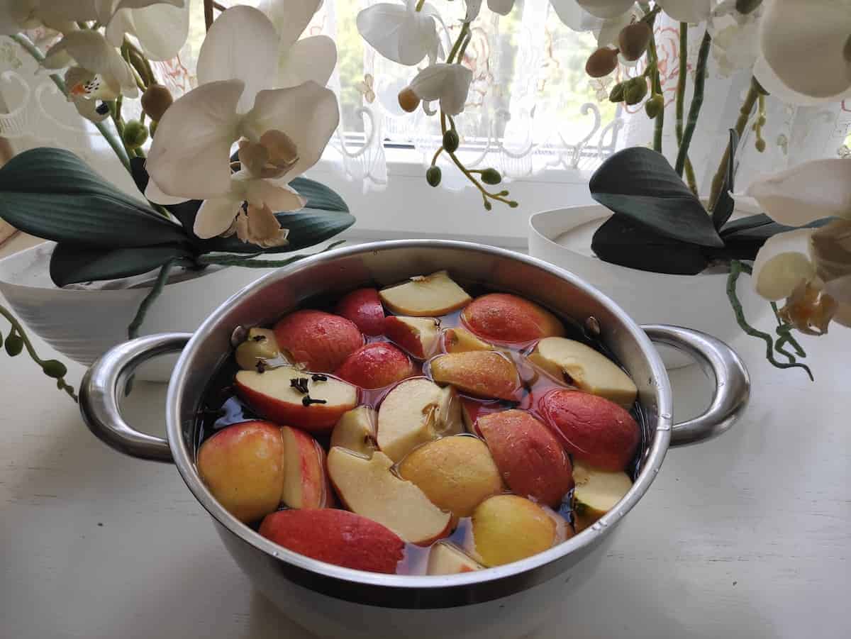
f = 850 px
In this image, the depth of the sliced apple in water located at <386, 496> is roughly 42.0 centimetres.
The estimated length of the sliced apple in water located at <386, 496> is 7.0 centimetres.
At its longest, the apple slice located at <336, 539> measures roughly 6.5 centimetres.
